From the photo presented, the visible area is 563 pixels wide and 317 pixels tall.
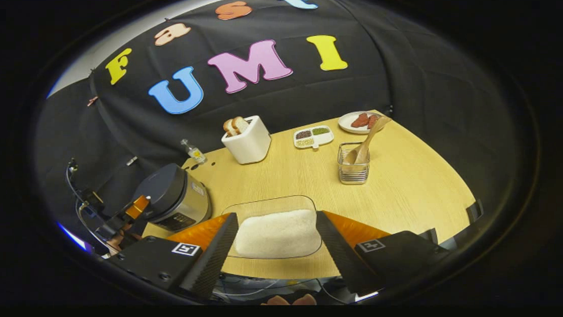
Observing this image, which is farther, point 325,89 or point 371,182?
point 325,89

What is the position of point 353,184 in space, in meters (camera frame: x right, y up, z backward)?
(0.194, -0.078, -0.372)

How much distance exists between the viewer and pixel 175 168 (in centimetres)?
37.7

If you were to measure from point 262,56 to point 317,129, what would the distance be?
1.576ft

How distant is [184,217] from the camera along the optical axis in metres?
0.321

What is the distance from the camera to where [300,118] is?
0.809 meters

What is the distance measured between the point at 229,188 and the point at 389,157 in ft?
1.868

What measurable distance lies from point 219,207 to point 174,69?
2.781 feet

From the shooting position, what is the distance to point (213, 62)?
1.792 feet

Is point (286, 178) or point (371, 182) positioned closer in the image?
point (371, 182)

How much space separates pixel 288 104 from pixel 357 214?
661 mm

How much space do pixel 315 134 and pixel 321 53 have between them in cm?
49.1

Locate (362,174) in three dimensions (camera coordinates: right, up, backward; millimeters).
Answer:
(203, -44, -343)

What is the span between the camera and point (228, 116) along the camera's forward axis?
0.776m

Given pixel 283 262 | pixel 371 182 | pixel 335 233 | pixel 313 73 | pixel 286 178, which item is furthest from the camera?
pixel 313 73

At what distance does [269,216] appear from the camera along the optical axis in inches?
14.34

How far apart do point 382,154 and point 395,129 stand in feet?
0.719

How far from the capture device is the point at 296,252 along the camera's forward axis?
0.265 metres

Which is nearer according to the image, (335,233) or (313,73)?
(335,233)

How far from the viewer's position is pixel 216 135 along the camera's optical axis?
85.4 centimetres

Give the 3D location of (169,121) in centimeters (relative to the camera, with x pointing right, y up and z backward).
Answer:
(-73.4, 28.6, -76.5)

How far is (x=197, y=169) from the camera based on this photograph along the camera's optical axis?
74.1 cm

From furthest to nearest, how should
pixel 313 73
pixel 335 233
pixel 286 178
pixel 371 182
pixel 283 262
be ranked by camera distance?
pixel 313 73 > pixel 286 178 > pixel 371 182 > pixel 283 262 > pixel 335 233
